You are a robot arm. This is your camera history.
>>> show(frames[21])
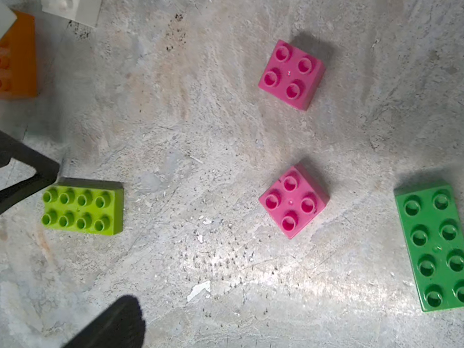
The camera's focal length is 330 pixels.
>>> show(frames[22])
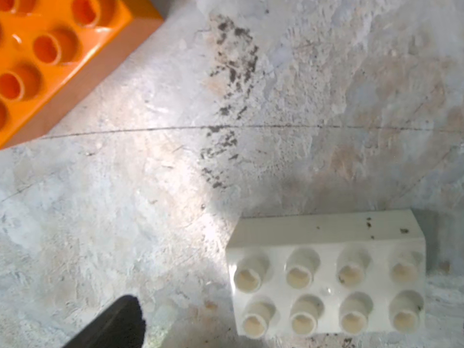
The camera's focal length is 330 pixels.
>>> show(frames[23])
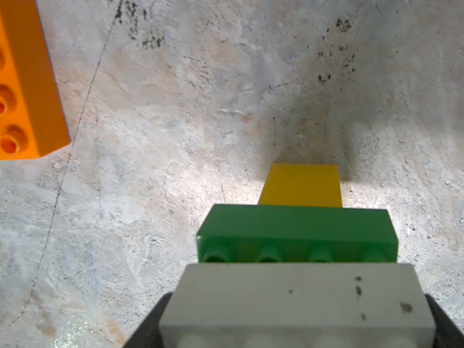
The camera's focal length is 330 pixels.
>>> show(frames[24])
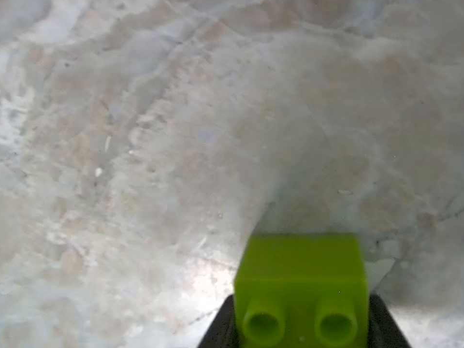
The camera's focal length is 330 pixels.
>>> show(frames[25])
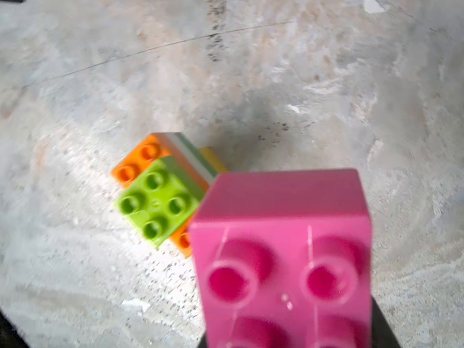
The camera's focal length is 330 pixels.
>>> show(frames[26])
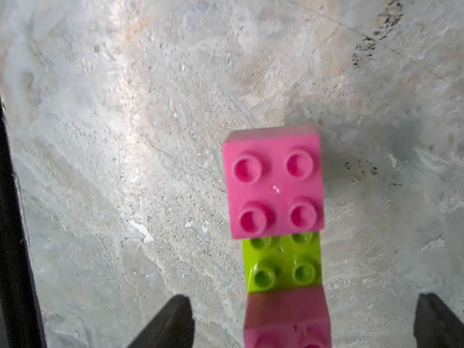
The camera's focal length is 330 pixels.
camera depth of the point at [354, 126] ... 242 millimetres
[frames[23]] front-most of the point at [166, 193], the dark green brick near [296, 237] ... the dark green brick near [296, 237]
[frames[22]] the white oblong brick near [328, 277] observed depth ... 109 millimetres
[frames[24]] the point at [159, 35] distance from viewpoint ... 85 millimetres
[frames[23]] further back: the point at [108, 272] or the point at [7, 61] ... the point at [108, 272]
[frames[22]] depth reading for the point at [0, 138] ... 121 millimetres
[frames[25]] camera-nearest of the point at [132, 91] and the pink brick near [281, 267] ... the pink brick near [281, 267]
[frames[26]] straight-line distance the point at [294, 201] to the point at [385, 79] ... 175 millimetres
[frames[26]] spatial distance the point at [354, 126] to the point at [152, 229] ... 176 millimetres
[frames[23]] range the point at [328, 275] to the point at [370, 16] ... 99 millimetres
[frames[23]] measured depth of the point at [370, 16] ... 121 millimetres
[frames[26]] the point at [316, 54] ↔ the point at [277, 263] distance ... 158 millimetres
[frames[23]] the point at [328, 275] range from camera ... 83 millimetres
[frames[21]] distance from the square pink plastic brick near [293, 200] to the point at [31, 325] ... 241 millimetres
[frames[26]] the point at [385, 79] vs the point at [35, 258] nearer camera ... the point at [385, 79]
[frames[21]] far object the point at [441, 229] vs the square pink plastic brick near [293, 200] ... the square pink plastic brick near [293, 200]
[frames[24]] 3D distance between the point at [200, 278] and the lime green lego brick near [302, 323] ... 37 millimetres
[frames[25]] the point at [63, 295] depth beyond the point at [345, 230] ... 262 millimetres
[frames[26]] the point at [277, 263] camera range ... 134 millimetres
